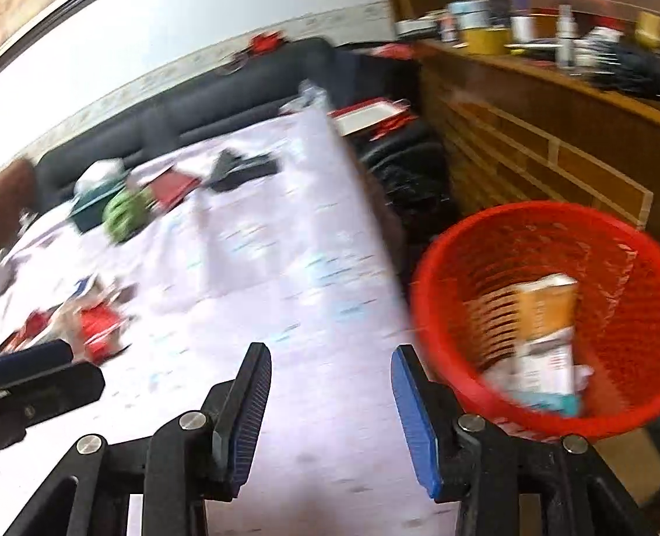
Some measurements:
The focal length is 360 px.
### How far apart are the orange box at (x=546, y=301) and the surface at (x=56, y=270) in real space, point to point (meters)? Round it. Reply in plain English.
The vector from the orange box at (x=546, y=301) to the surface at (x=56, y=270) has a length of 0.71 m.

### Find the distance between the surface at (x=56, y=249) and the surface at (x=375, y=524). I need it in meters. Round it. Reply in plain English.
Measured point to point, the surface at (x=56, y=249) and the surface at (x=375, y=524) are 0.73 m apart.

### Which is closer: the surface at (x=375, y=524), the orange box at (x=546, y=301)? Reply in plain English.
For the surface at (x=375, y=524) versus the orange box at (x=546, y=301), closer to the camera is the surface at (x=375, y=524).

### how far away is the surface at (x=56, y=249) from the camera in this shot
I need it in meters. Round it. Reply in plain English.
Seen from the camera, the surface at (x=56, y=249) lies at a depth of 0.57 m.

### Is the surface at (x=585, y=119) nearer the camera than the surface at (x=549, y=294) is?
no

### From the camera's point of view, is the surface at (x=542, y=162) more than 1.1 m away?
no

